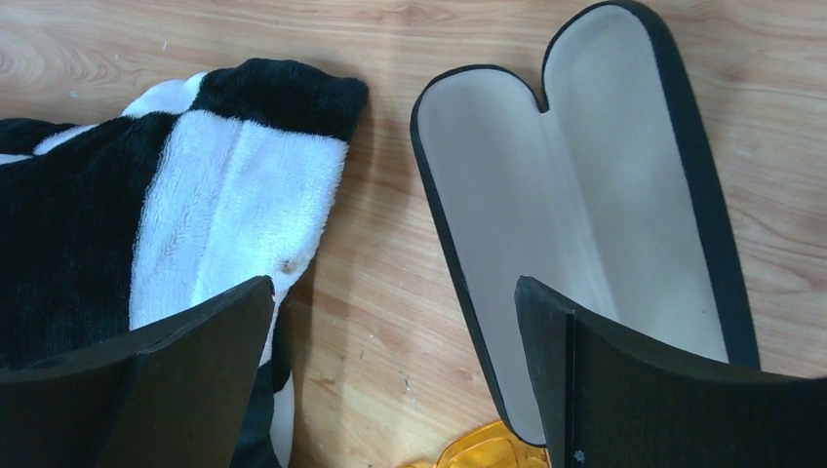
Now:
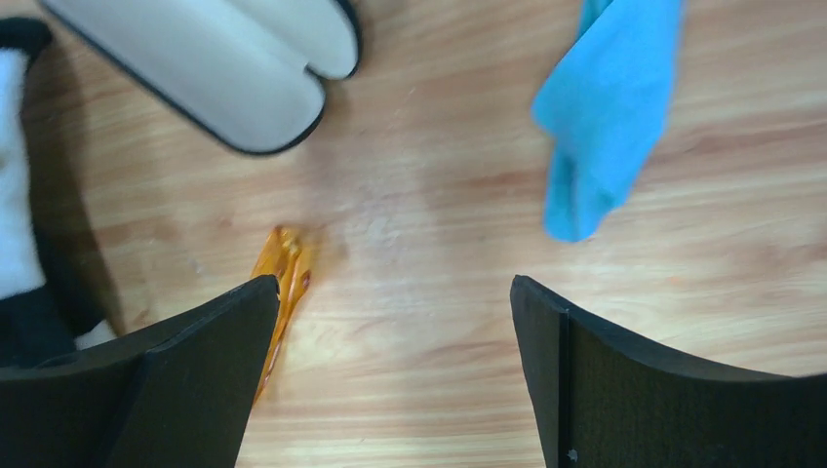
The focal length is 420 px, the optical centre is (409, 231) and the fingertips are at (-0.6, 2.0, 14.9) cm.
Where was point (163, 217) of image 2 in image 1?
[393, 325]
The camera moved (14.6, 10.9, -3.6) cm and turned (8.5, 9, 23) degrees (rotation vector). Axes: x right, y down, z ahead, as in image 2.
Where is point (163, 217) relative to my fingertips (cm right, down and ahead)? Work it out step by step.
In image 1: (393, 325)
Lens distortion: small
With the camera's turn undone = (393, 325) rotated by (-8.5, -9, -23) degrees = (379, 405)
Shift in x = 379 - 163 = 216 px
Pixels from centre = 379 - 409 = -30 px
Depth = (focal length * move right - pixels from centre * move ahead) / shift = (420 * 14.6 - (-30) * (-3.6)) / 216 = (6132 - 108) / 216 = 6024 / 216 = 27.9 cm
Right of the camera: about -16.5 cm
Down from the camera: about -0.9 cm
From the fingertips = (right, down, depth) - fingertips = (-16.5, -0.9, 27.9) - (-0.6, 2.0, 14.9) = (-15.9, -2.9, 13.0) cm
Between the fingers? no
